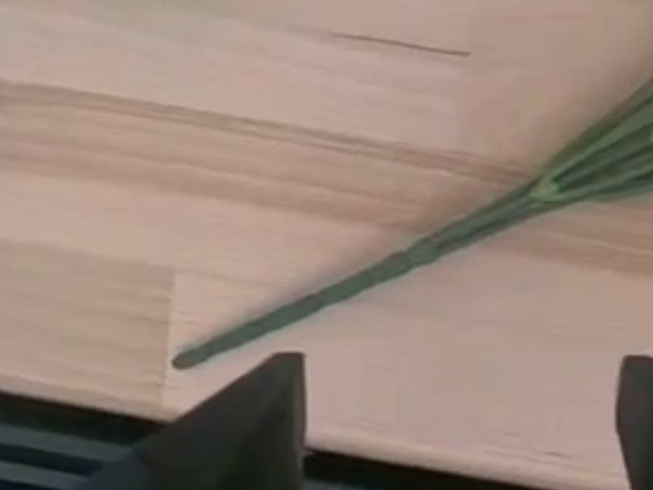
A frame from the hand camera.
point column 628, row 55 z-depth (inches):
8
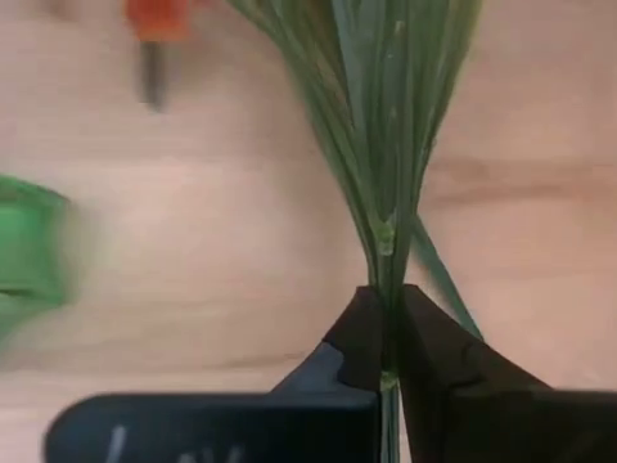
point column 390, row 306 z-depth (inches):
3
